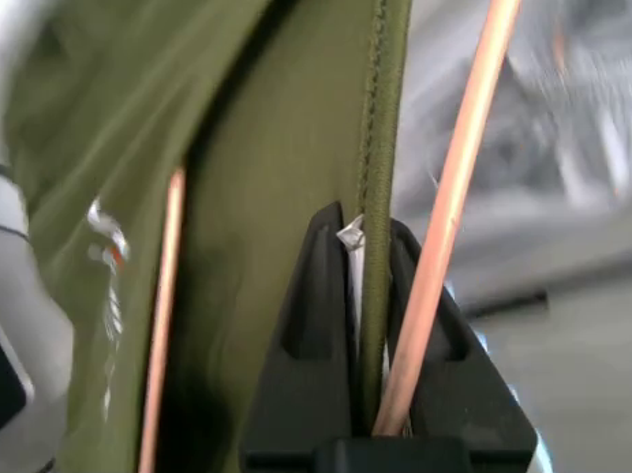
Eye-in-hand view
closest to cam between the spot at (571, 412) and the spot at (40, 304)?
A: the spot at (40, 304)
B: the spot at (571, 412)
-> A
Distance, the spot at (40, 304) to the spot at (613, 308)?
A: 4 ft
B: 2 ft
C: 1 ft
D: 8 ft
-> A
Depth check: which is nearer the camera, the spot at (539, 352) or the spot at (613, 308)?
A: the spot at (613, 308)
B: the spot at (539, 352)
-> A
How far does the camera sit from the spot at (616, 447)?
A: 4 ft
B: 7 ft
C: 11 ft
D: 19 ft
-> A
